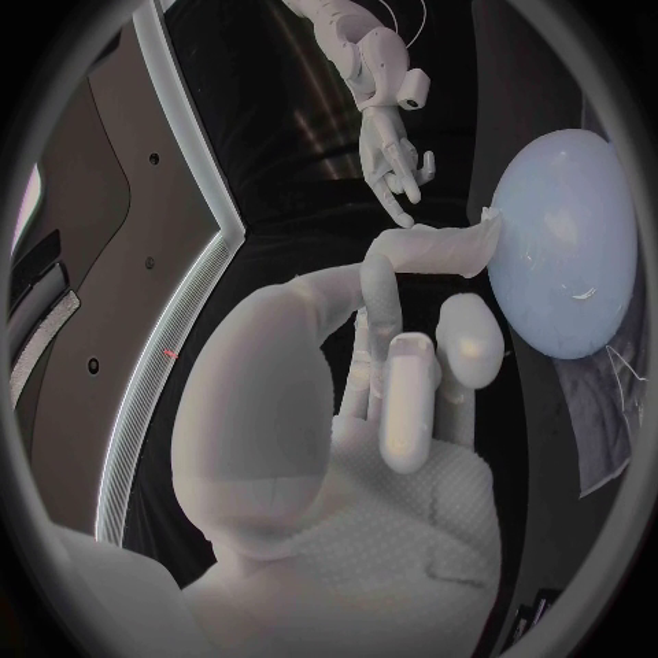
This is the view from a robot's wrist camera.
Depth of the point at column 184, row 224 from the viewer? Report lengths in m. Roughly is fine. The depth of the point at column 184, row 224 is 0.96 metres.
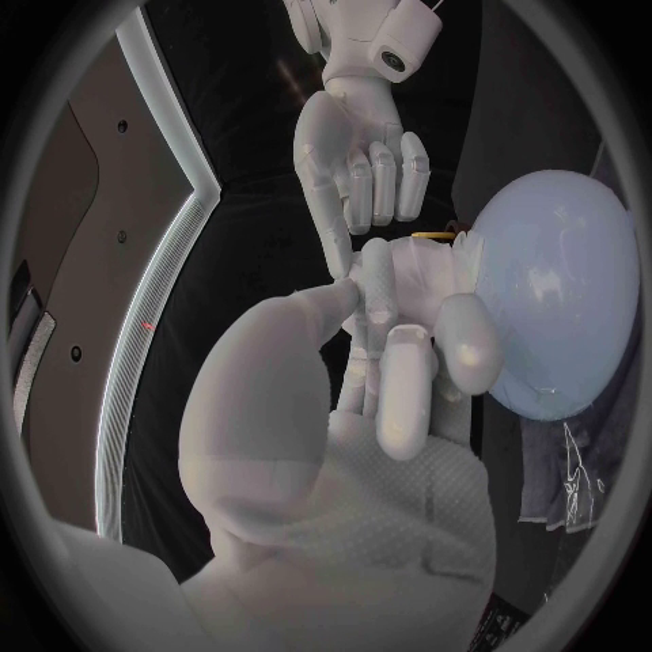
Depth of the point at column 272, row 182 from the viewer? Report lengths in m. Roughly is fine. The depth of the point at column 272, row 182 is 1.07 metres.
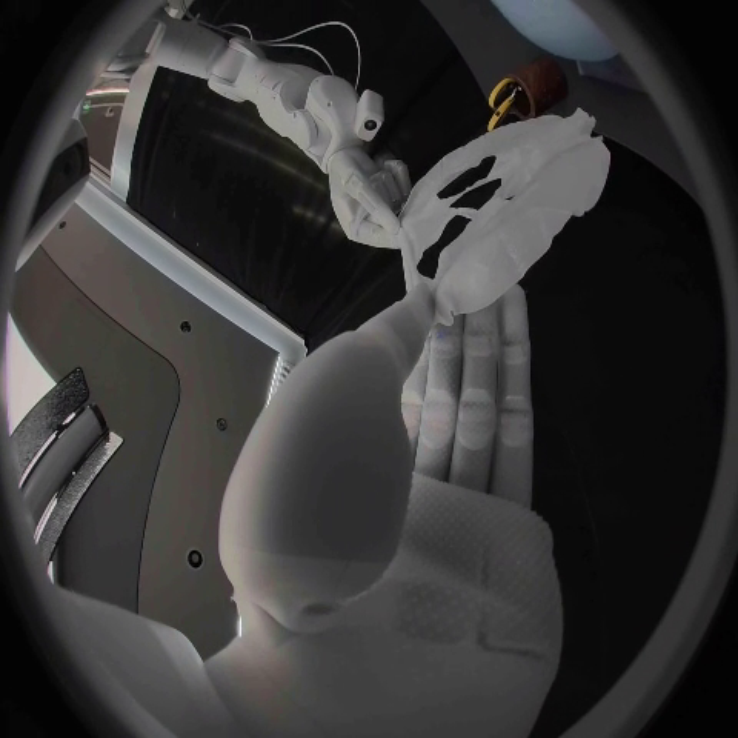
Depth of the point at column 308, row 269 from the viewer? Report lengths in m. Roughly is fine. The depth of the point at column 308, row 269 is 1.26 metres.
